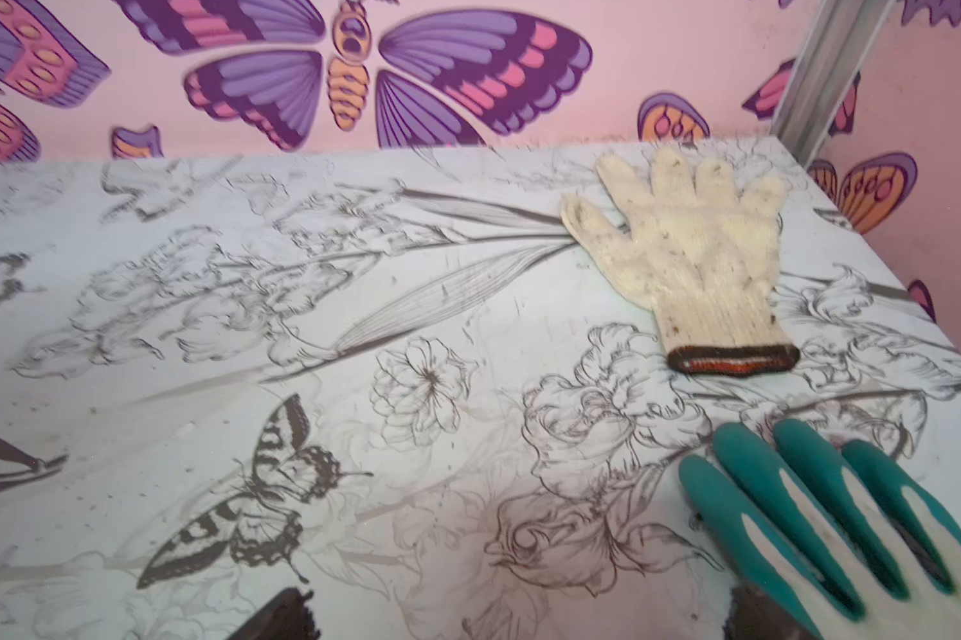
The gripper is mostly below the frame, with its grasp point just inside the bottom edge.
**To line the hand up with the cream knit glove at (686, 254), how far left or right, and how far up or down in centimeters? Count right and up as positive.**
(+10.6, +2.3)

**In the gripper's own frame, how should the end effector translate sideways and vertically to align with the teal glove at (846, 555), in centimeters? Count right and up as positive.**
(+11.5, -3.6)

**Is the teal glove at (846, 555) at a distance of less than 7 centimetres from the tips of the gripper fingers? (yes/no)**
No.

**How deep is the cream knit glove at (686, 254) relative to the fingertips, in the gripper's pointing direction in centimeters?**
21.7

